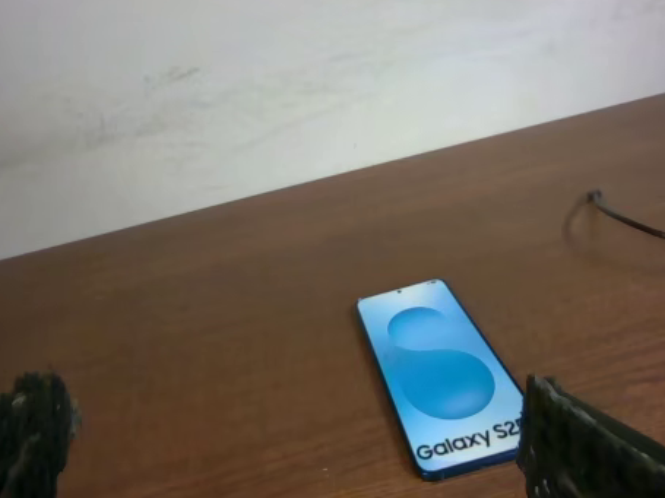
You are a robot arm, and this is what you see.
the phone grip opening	75 mm.
